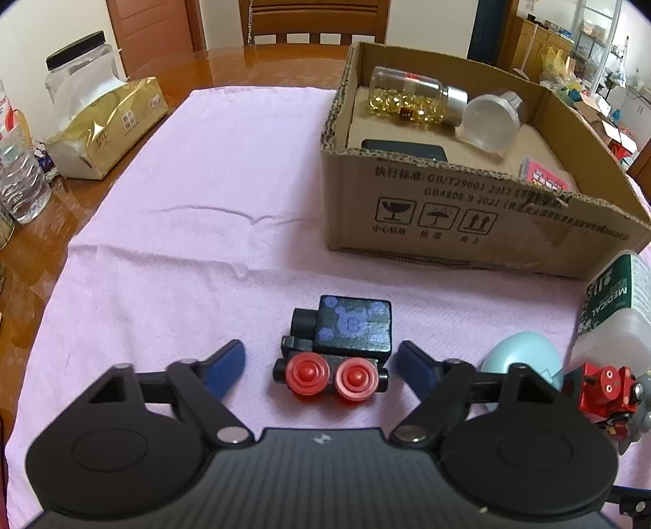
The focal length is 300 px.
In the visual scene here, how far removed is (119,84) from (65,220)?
0.598 feet

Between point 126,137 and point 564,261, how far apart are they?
0.414 meters

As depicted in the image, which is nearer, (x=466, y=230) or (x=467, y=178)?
(x=467, y=178)

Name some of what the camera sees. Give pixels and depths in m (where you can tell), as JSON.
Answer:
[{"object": "black-lidded clear jar", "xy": [79, 68]}, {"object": "gold tissue pack", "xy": [110, 126], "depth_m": 0.224}, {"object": "water bottle", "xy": [20, 183]}]

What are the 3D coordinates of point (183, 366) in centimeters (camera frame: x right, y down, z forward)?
(-4.8, 3.2, 9.4)

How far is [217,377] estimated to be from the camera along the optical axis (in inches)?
4.43

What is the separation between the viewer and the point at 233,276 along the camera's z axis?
180 millimetres

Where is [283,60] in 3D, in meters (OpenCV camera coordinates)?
(-0.061, -0.340, 0.393)

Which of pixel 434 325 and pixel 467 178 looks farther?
pixel 434 325

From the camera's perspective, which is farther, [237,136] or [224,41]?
[224,41]

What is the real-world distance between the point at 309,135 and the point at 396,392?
228mm

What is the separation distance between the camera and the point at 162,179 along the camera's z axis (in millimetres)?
233

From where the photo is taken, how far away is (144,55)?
3.585ft

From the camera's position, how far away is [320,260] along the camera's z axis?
0.614 ft

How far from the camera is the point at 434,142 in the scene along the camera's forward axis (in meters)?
0.241

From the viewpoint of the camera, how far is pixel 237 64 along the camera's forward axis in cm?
39.4

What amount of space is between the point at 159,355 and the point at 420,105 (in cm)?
28.9

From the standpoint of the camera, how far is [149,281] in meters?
0.177
